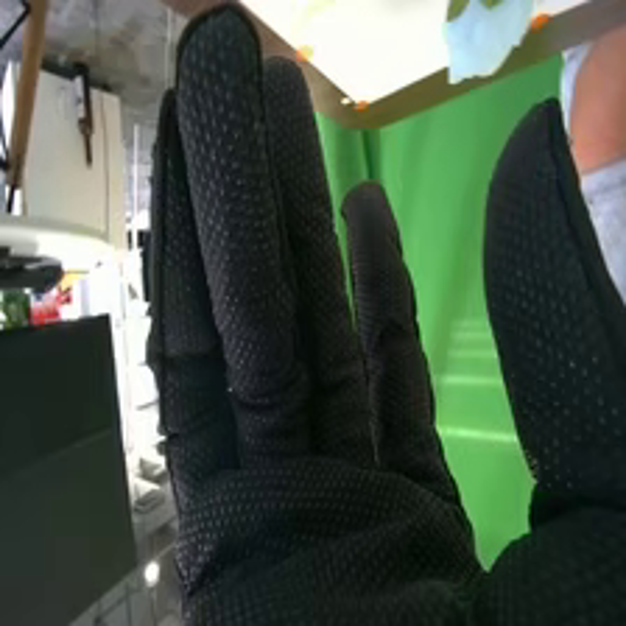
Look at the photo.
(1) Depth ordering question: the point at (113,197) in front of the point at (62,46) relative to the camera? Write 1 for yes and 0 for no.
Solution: 0
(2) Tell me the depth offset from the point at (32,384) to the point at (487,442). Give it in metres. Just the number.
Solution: 0.5
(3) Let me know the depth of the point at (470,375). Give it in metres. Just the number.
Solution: 1.1
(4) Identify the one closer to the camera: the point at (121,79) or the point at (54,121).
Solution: point at (54,121)
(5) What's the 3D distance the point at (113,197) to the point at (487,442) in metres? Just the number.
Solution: 2.1
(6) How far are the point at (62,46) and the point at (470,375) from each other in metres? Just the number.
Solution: 2.1
